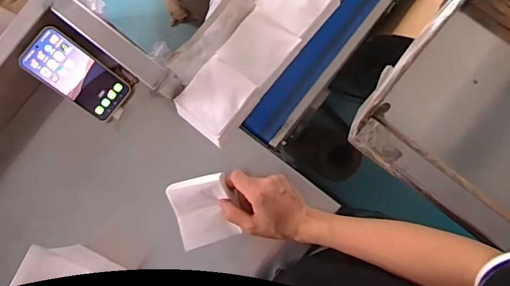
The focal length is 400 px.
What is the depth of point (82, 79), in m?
0.616
